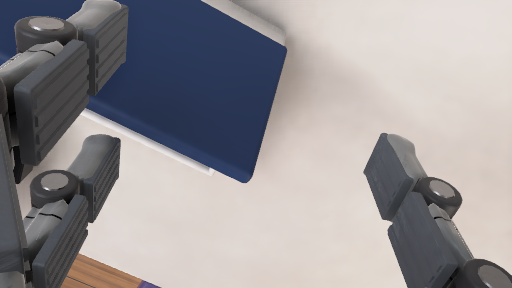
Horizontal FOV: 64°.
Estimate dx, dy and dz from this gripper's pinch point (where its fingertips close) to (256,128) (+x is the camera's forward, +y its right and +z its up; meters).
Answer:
(0.034, 0.002, 0.007)

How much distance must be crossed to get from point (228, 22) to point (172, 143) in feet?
0.33

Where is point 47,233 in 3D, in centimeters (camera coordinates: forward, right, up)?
(12.1, -6.1, -2.6)

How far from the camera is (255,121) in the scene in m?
0.19

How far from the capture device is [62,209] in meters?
0.13

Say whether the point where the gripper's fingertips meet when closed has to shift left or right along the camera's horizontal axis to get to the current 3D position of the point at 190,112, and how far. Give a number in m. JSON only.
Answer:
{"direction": "left", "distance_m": 0.026}

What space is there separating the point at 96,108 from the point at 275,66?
104 millimetres

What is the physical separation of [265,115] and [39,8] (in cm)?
10.8

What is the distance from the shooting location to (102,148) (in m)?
0.16

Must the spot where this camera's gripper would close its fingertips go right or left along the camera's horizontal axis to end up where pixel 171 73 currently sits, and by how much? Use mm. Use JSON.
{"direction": "left", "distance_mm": 36}

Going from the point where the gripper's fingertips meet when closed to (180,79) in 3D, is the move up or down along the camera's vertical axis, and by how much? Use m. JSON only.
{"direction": "up", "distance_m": 0.029}

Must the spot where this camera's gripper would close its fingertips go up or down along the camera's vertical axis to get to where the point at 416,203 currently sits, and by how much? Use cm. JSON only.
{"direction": "down", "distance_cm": 1.9}

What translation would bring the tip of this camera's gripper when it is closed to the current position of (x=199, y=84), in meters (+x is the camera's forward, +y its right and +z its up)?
(0.036, -0.024, 0.027)

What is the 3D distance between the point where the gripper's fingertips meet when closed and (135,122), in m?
0.05

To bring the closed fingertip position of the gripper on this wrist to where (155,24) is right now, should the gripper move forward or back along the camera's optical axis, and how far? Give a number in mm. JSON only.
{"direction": "forward", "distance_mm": 50}

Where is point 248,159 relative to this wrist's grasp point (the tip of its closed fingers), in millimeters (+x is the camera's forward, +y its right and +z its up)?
(19, -1, -7)

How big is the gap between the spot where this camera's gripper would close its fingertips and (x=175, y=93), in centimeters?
4.7

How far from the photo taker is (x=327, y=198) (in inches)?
14.67

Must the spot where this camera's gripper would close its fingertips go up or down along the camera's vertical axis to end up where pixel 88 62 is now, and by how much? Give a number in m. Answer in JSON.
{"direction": "up", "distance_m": 0.023}

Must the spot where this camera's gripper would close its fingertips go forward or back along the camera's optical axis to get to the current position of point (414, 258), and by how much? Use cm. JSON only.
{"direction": "back", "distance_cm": 3.0}
